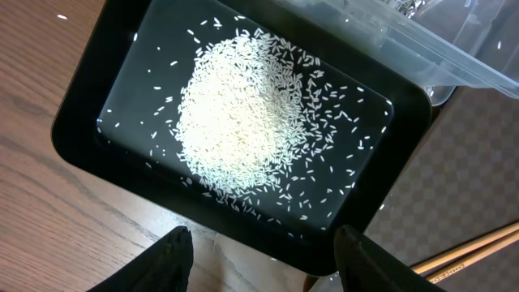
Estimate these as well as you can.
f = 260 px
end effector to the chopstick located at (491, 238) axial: 14 cm
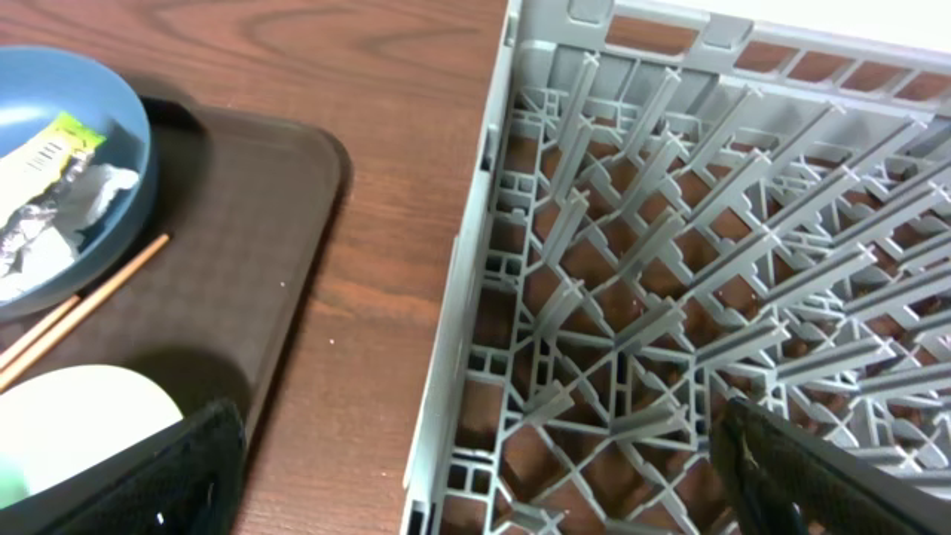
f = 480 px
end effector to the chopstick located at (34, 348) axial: 17 cm
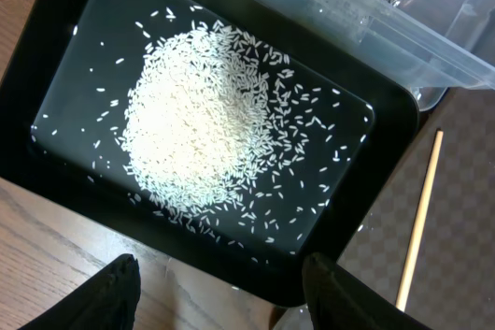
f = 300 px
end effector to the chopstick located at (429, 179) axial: 16 cm
